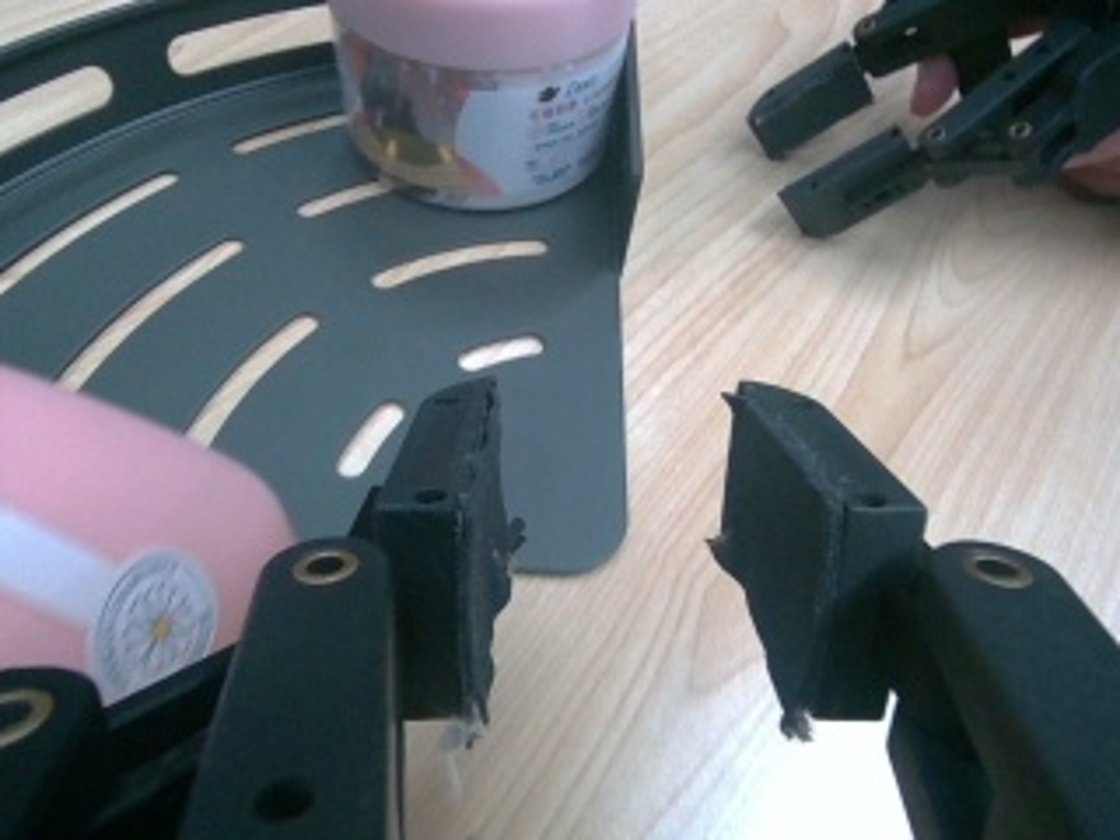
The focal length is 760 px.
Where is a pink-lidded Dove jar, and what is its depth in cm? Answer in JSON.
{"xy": [477, 78], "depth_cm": 20.9}
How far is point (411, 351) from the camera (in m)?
0.21
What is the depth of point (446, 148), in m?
0.23
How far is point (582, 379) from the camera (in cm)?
21.4
